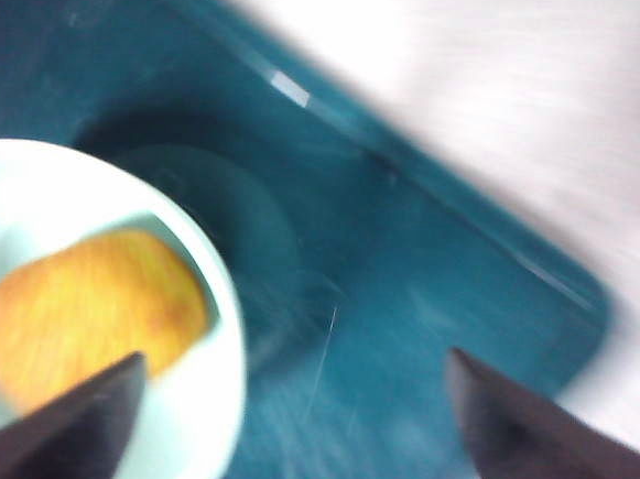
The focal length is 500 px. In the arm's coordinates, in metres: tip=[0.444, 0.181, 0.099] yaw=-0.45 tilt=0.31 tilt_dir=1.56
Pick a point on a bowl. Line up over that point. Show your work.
Bowl: pixel (17, 198)
Spot straight below the gripper: (320, 310)
Gap right in the picture: about -0.094 m
Gap up in the picture: about 0.040 m
Picture right, in the arm's axes = (cos(yaw), sin(yaw)) = (cos(-0.45), sin(-0.45)) = (0.900, -0.435)
Picture up, in the arm's axes = (-sin(yaw), cos(yaw)) = (0.435, 0.900)
Move = gap right * picture right + gap up * picture up = -0.094 * (0.900, -0.435) + 0.040 * (0.435, 0.900) = (-0.067, 0.077) m
Target = tip + move = (0.444, 0.181) + (-0.067, 0.077) = (0.377, 0.258) m
Length of the move = sqrt((-0.067)^2 + 0.077^2) = 0.102 m
Lined up to begin with (within 0.02 m)? 0.102 >= 0.02, so no
